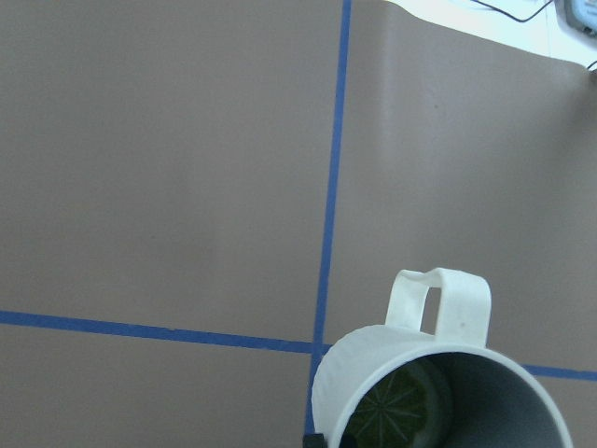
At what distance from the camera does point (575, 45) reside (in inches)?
29.70

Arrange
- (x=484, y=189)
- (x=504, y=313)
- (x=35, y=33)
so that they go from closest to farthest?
(x=35, y=33)
(x=504, y=313)
(x=484, y=189)

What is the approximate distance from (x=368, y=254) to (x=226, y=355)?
0.561ft

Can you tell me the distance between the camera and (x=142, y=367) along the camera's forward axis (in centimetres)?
36.3

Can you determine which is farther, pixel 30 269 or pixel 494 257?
pixel 494 257

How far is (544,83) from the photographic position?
0.565 metres

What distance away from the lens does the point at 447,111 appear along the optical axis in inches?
20.18

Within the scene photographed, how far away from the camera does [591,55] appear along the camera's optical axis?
29.92 inches

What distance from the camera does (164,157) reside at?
16.18 inches

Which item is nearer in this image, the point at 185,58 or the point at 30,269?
the point at 30,269

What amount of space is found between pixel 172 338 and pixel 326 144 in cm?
24.5

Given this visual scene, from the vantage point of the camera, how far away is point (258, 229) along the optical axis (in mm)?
419

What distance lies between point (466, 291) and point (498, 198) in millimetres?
356

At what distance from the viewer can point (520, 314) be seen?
0.474 m

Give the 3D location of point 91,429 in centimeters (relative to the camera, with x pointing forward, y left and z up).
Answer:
(34.2, 16.4, -16.1)

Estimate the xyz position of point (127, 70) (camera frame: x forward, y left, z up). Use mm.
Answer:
(422, 167, 152)

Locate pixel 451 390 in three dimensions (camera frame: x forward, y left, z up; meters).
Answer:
(0.237, -0.083, -0.089)

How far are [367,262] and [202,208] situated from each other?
0.172 metres

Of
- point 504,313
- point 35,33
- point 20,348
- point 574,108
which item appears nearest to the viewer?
point 20,348

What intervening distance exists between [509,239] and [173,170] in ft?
1.226

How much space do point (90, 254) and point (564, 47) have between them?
813mm

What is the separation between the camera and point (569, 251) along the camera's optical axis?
51.2 centimetres
